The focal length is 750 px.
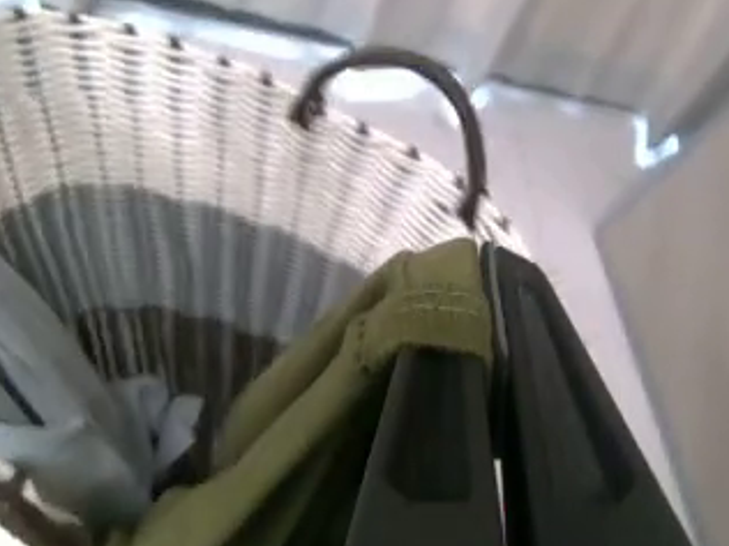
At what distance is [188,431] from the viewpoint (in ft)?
2.54

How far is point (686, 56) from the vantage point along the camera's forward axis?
1263 mm

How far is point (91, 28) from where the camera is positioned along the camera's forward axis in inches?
20.53

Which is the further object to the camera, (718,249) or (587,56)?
(587,56)

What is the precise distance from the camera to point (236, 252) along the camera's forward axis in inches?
25.33

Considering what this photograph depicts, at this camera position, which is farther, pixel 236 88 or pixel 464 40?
pixel 464 40

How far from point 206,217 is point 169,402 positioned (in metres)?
0.24

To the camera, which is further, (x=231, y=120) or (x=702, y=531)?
(x=702, y=531)

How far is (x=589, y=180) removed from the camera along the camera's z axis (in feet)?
4.19

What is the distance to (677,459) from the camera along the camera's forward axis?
0.97 m

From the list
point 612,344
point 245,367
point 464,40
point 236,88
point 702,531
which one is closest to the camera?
point 236,88

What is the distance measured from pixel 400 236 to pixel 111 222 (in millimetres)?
255

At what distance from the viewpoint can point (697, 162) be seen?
104.5 cm

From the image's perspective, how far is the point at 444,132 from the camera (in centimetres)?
124.1

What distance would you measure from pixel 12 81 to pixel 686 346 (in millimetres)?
856

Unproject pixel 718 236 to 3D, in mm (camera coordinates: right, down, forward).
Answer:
(478, -50, 986)

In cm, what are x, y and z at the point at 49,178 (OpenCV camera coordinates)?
(-24.3, -7.3, 59.7)

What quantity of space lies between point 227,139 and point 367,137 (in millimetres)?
120

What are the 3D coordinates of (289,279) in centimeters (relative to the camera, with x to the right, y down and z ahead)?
(-6.3, 0.6, 64.4)

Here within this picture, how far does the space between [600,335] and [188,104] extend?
2.467 ft

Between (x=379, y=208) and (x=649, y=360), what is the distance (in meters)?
0.67

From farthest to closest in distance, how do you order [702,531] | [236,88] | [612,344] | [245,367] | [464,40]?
[464,40] → [612,344] → [702,531] → [245,367] → [236,88]

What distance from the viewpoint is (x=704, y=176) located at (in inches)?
40.52
